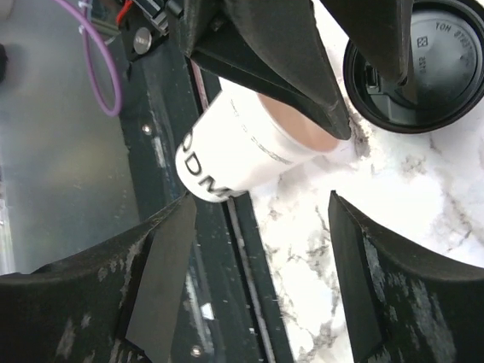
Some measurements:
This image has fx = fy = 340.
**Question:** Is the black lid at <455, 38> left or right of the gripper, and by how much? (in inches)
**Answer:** right 4.8 inches

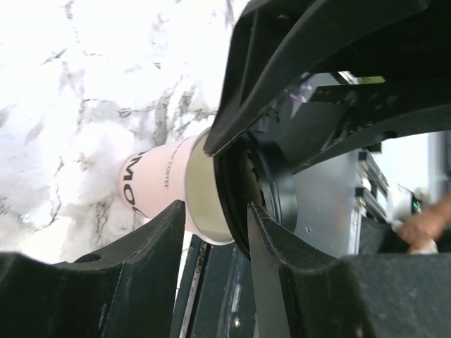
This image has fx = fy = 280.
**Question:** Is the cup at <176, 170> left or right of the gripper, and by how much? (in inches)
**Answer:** left 1.1 inches

